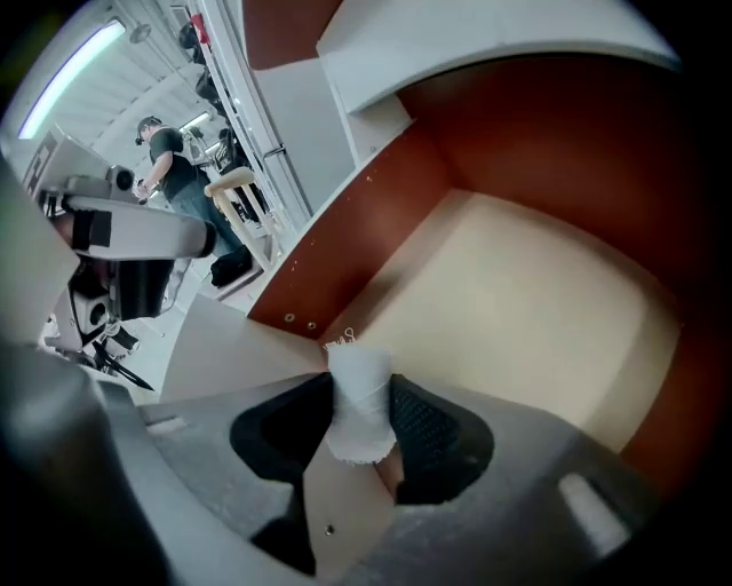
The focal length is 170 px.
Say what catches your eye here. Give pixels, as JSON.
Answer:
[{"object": "drawer", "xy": [538, 308]}]

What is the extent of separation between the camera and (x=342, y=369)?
98 mm

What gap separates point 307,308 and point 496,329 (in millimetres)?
186

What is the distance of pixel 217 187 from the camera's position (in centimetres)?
29.8

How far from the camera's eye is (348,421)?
92mm

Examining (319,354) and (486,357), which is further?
(319,354)

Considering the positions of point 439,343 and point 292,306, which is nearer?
point 439,343

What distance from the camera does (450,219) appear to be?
6.94 inches

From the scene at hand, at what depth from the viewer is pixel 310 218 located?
1.691 ft

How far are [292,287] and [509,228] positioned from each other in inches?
8.82

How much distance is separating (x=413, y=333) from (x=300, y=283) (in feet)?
0.407

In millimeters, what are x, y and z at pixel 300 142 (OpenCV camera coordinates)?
(-173, -415, 375)

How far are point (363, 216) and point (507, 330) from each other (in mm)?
163

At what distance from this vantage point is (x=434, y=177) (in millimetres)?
173

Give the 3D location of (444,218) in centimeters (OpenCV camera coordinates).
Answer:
(9.5, -8.7, 18.2)

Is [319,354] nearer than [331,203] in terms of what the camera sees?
No

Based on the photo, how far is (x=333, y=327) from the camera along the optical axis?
0.218 metres

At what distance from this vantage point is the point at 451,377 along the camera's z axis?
0.130m
